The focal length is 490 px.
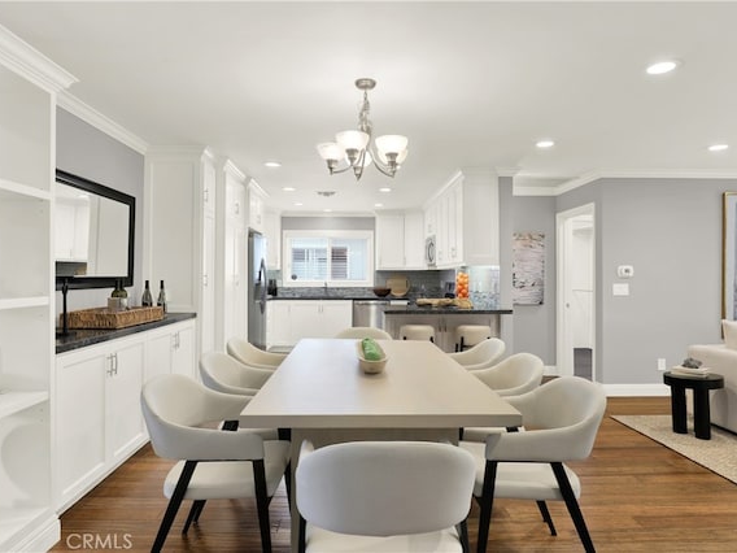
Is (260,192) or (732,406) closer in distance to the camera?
(732,406)

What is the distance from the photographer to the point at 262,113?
3.41 meters

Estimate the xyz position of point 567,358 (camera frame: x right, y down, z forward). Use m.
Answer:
(2.51, 1.04, 6.18)

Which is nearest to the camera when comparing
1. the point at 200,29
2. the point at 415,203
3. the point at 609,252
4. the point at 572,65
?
the point at 200,29

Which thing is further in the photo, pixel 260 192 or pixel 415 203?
pixel 415 203

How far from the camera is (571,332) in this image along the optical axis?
624cm

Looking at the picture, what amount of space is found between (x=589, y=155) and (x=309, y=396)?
3.97m

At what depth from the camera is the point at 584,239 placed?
9.04m

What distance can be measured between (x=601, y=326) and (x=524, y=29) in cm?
395

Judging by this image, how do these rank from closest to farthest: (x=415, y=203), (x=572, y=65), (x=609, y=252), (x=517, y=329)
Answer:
1. (x=572, y=65)
2. (x=609, y=252)
3. (x=517, y=329)
4. (x=415, y=203)

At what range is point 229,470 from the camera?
6.48 ft

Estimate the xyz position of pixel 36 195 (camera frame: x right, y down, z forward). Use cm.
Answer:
(-155, -38, 227)

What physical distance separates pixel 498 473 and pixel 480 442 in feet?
1.21

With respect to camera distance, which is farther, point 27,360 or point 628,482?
point 628,482

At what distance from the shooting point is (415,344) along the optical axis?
135 inches

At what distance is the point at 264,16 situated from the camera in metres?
2.12

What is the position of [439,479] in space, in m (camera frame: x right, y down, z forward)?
(0.19, 0.55, 1.32)

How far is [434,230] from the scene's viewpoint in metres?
7.03

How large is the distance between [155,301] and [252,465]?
2.91 m

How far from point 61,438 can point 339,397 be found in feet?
5.29

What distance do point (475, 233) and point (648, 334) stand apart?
7.23 feet

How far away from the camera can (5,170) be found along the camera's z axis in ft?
7.60

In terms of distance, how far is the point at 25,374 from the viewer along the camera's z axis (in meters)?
2.30
